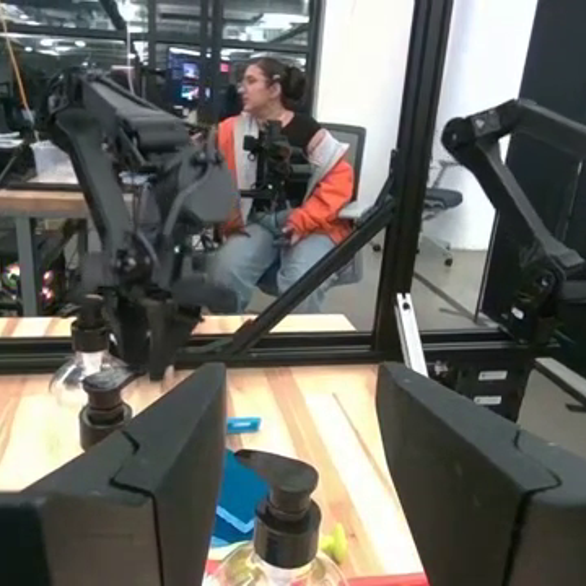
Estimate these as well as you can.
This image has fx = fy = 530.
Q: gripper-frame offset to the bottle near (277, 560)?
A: 0.002 meters left, 0.135 meters down and 0.084 meters forward
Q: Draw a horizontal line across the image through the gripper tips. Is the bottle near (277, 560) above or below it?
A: below
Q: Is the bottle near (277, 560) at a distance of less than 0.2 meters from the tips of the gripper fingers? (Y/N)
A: Y
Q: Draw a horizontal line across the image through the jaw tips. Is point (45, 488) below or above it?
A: below
